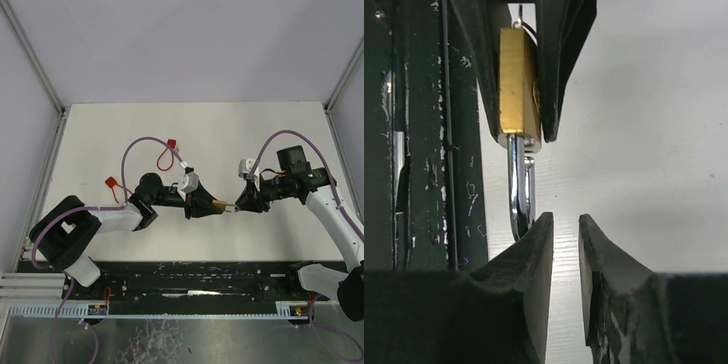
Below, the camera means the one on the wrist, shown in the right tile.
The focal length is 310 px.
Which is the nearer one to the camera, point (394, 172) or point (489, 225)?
point (489, 225)

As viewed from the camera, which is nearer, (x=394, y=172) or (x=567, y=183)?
(x=567, y=183)

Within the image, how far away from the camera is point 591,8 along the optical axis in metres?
0.157

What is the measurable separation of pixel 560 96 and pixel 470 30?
46mm

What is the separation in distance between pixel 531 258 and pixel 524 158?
0.043 m

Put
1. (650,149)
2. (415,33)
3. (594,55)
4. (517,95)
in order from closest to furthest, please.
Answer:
(517,95), (650,149), (594,55), (415,33)

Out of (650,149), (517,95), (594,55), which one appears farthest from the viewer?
(594,55)

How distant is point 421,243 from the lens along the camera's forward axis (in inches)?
13.52

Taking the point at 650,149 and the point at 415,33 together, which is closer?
the point at 650,149

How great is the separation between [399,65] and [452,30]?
7.8 centimetres

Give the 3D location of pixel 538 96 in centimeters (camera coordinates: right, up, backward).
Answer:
(-0.3, 3.5, -12.8)

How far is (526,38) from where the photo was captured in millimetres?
118

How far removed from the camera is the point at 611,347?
0.060 meters

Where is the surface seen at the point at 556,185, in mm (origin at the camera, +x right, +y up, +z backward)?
(11, -3, -329)

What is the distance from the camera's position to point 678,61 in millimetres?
327

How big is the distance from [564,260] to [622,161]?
0.386 feet

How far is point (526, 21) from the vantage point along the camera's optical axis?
1.180ft

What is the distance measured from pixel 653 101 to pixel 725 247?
165mm

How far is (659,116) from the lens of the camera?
1.052 feet

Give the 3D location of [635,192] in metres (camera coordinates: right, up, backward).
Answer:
(0.091, -0.011, -0.312)

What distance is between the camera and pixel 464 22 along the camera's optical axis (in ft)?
0.392

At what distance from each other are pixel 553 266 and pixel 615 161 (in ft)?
0.408

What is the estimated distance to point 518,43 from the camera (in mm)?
115
